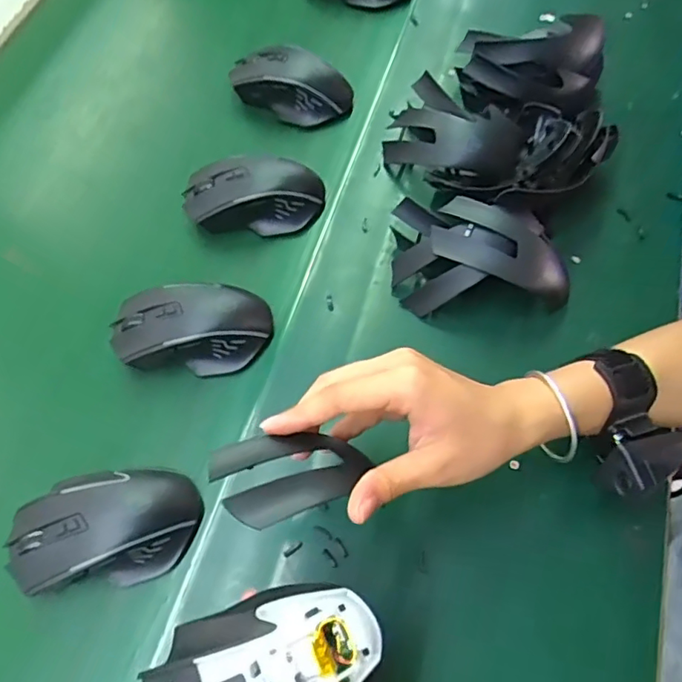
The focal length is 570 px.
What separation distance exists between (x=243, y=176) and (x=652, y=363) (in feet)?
1.132

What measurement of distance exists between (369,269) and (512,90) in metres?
0.219

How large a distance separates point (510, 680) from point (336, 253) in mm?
333

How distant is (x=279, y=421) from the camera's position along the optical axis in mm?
302

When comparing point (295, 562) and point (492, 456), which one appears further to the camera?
point (295, 562)

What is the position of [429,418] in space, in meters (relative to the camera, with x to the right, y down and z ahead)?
(0.046, 0.041, 0.294)

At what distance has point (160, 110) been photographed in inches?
23.04

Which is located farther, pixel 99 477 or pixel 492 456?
pixel 99 477

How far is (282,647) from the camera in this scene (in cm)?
25.3

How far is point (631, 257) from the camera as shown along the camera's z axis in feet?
1.539

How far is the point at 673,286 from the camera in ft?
1.472

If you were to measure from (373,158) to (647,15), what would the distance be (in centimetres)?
35.8

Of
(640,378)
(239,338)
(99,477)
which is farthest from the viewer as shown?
(239,338)

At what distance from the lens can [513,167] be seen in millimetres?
482

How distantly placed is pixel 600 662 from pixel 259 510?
0.254 metres

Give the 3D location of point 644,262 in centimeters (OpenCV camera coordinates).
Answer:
(25.4, -6.6, 46.5)

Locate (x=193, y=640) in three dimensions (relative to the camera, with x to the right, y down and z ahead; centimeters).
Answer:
(-6.9, 14.1, 26.5)

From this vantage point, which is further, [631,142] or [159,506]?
[631,142]

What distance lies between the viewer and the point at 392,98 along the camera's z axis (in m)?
0.556

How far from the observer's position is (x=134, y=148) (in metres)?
0.596

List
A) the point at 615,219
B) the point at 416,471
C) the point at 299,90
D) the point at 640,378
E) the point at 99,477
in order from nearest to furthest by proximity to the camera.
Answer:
the point at 416,471, the point at 640,378, the point at 99,477, the point at 615,219, the point at 299,90

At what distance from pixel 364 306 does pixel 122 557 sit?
24.6 cm

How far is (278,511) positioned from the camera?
0.270 m
